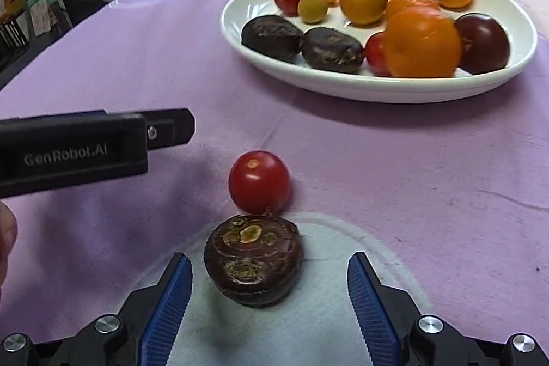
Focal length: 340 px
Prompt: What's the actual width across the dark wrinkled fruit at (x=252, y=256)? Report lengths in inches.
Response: 1.6 inches

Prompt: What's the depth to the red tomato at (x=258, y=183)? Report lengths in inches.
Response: 5.8 inches

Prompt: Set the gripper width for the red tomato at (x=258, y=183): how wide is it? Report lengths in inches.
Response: 1.1 inches

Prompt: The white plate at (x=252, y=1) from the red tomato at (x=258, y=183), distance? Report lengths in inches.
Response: 8.4 inches

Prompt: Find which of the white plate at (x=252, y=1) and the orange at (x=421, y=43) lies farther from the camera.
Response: the white plate

